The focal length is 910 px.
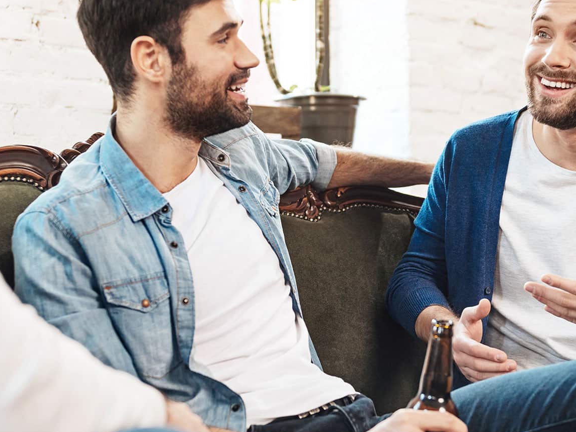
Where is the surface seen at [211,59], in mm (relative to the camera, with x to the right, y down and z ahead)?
(-137, -280, 1634)

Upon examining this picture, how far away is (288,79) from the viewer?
301cm

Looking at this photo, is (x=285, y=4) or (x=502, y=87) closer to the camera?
(x=285, y=4)

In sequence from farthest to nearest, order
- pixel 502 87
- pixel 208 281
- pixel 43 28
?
1. pixel 502 87
2. pixel 43 28
3. pixel 208 281

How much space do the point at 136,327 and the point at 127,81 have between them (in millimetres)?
474

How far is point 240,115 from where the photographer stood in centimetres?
165

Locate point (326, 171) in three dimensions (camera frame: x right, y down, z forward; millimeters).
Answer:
(83, -95, 1944)

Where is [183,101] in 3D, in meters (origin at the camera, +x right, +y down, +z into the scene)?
(-0.18, -0.20, 1.59)

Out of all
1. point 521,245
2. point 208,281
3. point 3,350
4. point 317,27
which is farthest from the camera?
point 317,27

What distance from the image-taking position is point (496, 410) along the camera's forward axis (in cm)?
135

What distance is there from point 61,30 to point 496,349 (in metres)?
1.50

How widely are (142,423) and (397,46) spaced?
9.19 ft

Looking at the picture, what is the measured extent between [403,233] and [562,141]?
411mm

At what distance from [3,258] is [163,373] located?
12.9 inches

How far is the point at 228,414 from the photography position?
1424 millimetres

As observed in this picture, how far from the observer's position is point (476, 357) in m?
1.54

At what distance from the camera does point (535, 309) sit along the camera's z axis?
179 cm

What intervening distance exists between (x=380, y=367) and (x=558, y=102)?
659 millimetres

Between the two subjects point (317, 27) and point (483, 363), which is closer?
point (483, 363)

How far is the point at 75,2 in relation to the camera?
8.20ft

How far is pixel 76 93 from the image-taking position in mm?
2506

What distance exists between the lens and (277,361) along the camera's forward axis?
1.51 meters

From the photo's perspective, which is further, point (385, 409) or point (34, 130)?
point (34, 130)
